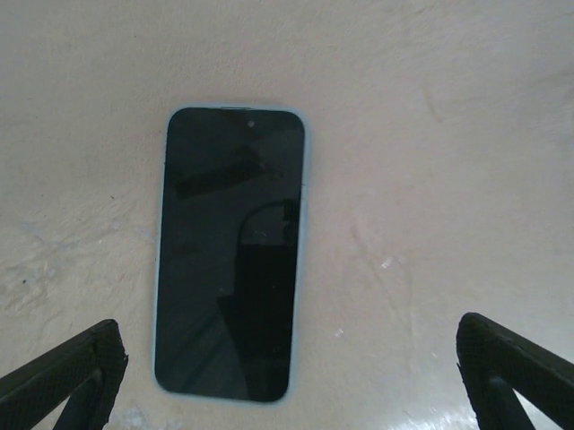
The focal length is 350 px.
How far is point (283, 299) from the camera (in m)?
0.180
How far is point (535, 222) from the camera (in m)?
0.174
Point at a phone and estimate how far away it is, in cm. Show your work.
Pixel: (230, 244)
Edges: (221, 398), (239, 107)
Size in pixels = √((239 − 221)² + (398 − 107)²) = 292 px
True size ≈ 15.2 cm
Depth = focal length × true size / size in pixels = 350 × 15.2 / 292 = 18.2 cm
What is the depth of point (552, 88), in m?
0.173
